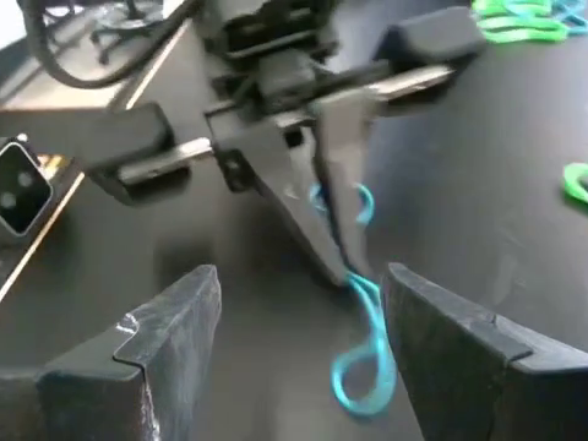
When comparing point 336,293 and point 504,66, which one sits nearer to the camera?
point 336,293

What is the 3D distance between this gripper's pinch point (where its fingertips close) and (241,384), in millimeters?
89

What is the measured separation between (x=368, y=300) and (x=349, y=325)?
15 mm

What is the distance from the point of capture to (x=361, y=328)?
193 mm

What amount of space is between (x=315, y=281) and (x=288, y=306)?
2.1cm

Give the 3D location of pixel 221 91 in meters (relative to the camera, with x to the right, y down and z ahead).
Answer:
(-0.036, -0.063, 0.192)

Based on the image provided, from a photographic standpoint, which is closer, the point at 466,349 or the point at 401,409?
the point at 466,349

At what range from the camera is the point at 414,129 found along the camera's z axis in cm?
30.5

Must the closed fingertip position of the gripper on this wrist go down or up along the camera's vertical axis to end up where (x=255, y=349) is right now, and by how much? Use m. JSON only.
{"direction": "down", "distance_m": 0.043}

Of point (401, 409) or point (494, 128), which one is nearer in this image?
point (401, 409)

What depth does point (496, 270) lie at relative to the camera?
0.22m

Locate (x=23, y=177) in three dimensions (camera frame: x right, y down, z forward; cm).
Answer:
(-16.0, -2.6, 22.4)

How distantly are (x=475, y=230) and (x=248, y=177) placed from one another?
140 mm

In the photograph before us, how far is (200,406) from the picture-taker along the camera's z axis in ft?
0.55

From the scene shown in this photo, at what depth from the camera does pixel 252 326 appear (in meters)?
0.20

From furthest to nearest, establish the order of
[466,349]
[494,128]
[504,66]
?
[504,66]
[494,128]
[466,349]

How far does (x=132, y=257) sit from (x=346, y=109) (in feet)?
0.49

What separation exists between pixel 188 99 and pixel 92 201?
141 mm

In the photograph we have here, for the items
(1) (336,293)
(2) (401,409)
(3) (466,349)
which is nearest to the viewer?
(3) (466,349)

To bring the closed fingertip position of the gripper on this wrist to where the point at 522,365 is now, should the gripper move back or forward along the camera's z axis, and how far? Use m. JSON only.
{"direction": "back", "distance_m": 0.050}

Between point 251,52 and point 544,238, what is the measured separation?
7.42 inches

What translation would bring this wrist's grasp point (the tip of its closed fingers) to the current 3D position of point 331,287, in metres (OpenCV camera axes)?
(0.016, 0.016, 0.102)

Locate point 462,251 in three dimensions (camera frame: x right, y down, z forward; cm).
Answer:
(9.4, 1.7, 22.7)

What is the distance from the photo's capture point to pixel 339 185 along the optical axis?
0.19 m

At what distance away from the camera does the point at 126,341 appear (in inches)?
2.45

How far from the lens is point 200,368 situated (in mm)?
86

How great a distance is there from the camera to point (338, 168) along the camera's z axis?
0.19 metres
